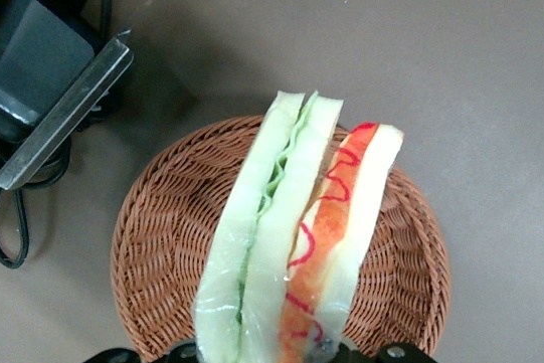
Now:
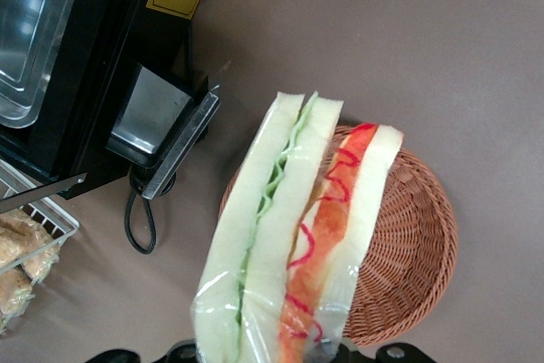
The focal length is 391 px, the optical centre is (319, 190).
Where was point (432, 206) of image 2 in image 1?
[421, 249]
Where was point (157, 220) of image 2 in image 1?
[34, 224]
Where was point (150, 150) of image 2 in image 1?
[25, 118]
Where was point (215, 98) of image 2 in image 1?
[124, 48]
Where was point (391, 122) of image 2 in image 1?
hidden
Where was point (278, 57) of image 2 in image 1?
[232, 17]
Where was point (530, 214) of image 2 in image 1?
[542, 274]
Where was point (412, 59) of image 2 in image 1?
[414, 46]
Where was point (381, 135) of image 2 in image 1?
moved
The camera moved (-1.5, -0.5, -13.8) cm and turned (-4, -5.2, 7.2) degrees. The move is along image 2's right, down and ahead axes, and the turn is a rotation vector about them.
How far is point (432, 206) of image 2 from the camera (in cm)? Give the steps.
Same point in image 1: (421, 249)
Lens distortion: small
Without the rotation = (421, 249) rotated by (4, 5.2, -7.2) degrees = (464, 207)
Disparity in x = 464 - 432 = 32 px
Pixels from centre = 464 - 319 = 145 px
Depth = (focal length · move right - pixels from centre · move ahead) / disparity = (391 · (-1.5) - 145 · (-13.8)) / 32 = (-586.5 - (-2001)) / 32 = 1414.5 / 32 = 44.2 cm
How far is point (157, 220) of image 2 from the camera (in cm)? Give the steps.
Same point in image 1: (34, 224)
Lens distortion: small
Without the rotation = (34, 224) rotated by (4, 5.2, -7.2) degrees = (91, 227)
Disparity in x = 91 - 157 = -66 px
Pixels from centre = 91 - 319 = -228 px
Depth = (focal length · move right - pixels from centre · move ahead) / disparity = (391 · (-1.5) - (-228) · (-13.8)) / (-66) = (-586.5 - 3146.4) / (-66) = -3732.9 / (-66) = 56.6 cm
